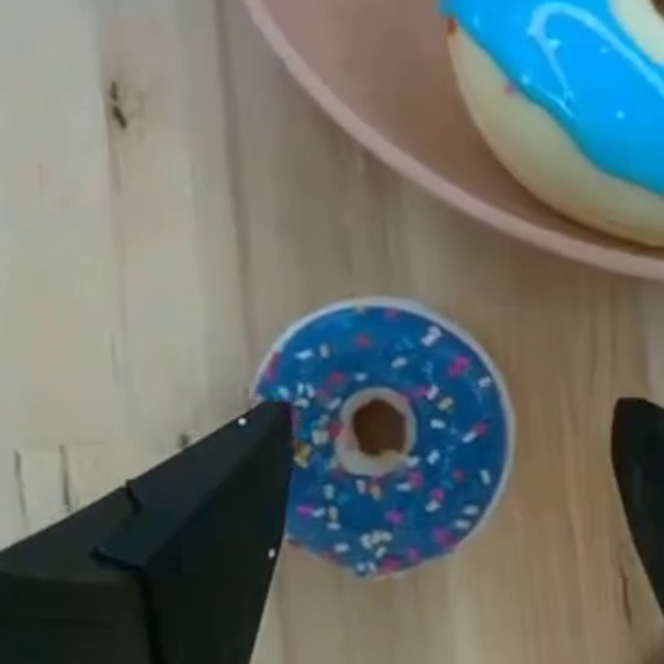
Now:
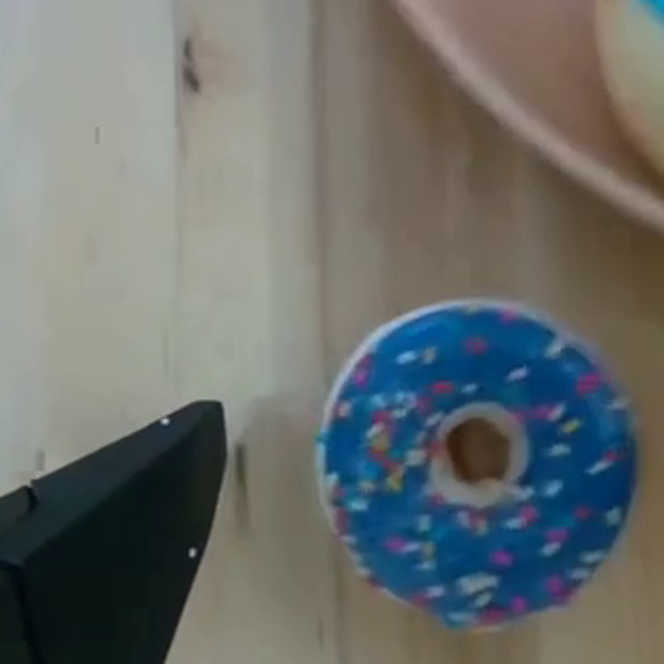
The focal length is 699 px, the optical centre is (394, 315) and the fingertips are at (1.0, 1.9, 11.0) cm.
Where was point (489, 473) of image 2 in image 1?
[391, 445]
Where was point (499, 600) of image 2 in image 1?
[393, 551]
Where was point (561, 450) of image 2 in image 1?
[437, 424]
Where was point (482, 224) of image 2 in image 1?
[379, 225]
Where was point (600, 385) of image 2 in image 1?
[469, 367]
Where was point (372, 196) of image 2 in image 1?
[283, 208]
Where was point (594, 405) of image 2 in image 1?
[464, 384]
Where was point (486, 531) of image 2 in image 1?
[380, 495]
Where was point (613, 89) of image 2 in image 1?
[469, 108]
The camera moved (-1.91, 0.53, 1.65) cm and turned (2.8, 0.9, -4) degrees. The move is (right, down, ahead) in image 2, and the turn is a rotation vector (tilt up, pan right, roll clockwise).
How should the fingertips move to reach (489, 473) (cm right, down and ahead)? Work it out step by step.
Match in image 1: (391, 445)
Lens distortion: small
With the camera's turn undone = (391, 445) rotated by (-2.8, -0.9, 4) degrees = (370, 480)
Shift in x = 370 - 489 = -119 px
Pixels from centre = 370 - 394 = -24 px
Depth = (focal length * move right - pixels from centre * move ahead) / shift = (699 * (-1.91) - (-24) * 1.65) / (-119) = (-1335.09 - (-39.6)) / (-119) = -1295.49 / (-119) = 10.9 cm
Right of the camera = (x - centre x) * depth / focal length = (489 - 394) * 10.9 / 699 = 1.5 cm
Down from the camera = (y - centre y) * depth / focal length = (473 - 315) * 10.9 / 699 = 2.5 cm
From the fingertips = (right, down, depth) - fingertips = (1.5, 2.5, 10.9) - (1.0, 1.9, 11.0) = (0.5, 0.6, -0.1) cm
Is that point where the fingertips would close? yes
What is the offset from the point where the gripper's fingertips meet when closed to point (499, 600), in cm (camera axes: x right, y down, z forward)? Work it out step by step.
Match in image 1: (393, 551)
Lens distortion: small
With the camera's turn undone = (393, 551) rotated by (-2.8, -0.9, 4) degrees = (364, 589)
Shift in x = 364 - 499 = -135 px
Pixels from centre = 364 - 394 = -30 px
Depth = (focal length * move right - pixels from centre * move ahead) / shift = (699 * (-1.91) - (-30) * 1.65) / (-135) = (-1335.09 - (-49.5)) / (-135) = -1285.59 / (-135) = 9.5 cm
Right of the camera = (x - centre x) * depth / focal length = (499 - 394) * 9.5 / 699 = 1.4 cm
Down from the camera = (y - centre y) * depth / focal length = (600 - 315) * 9.5 / 699 = 3.9 cm
From the fingertips = (right, down, depth) - fingertips = (1.4, 3.9, 9.5) - (1.0, 1.9, 11.0) = (0.4, 2.0, -1.5) cm
Is that point where the fingertips would close? maybe
